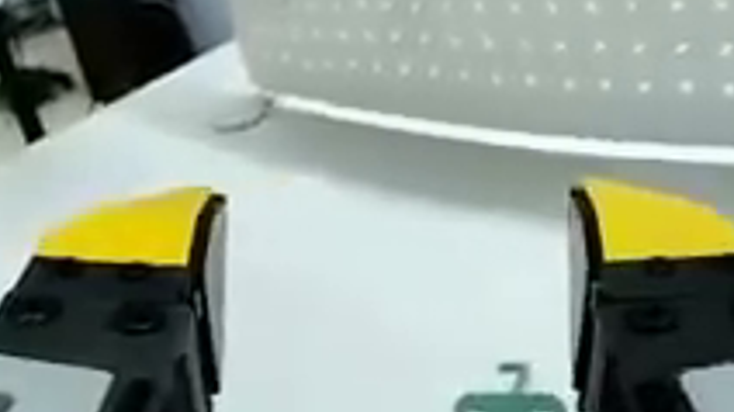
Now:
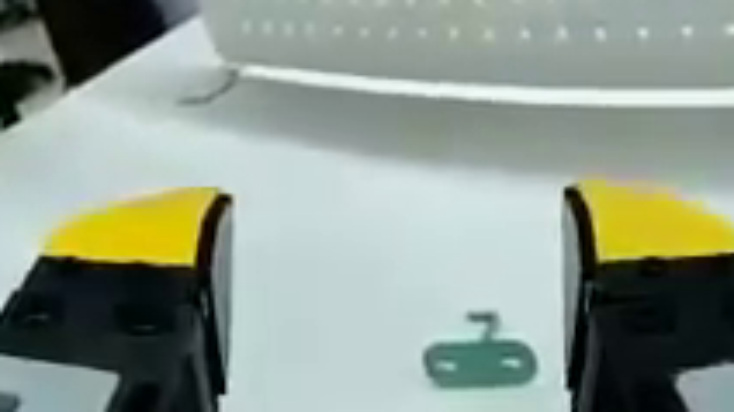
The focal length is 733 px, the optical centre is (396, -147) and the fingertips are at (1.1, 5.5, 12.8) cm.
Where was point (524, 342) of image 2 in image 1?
[554, 395]
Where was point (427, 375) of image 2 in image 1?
out of view
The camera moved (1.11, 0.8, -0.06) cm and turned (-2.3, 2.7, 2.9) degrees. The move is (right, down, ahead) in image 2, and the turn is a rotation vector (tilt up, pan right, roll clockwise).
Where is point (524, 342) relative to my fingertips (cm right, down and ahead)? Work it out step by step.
In image 1: (554, 395)
Lens distortion: too large to triangulate
Depth ~ 24.9 cm
Right of the camera ~ 5.2 cm
Down from the camera ~ 20.1 cm
From the fingertips = (right, down, depth) - fingertips = (5.2, 20.1, 24.9) - (1.1, 5.5, 12.8) = (4.1, 14.6, 12.1) cm
Between the fingers? no
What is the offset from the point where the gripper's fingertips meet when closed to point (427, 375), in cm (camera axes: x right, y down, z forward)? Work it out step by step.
In image 1: out of view, so can't triangulate
Depth ~ 23.5 cm
Right of the camera ~ 1.2 cm
Down from the camera ~ 20.6 cm
From the fingertips = (right, down, depth) - fingertips = (1.2, 20.6, 23.5) - (1.1, 5.5, 12.8) = (0.1, 15.1, 10.7) cm
Between the fingers? no
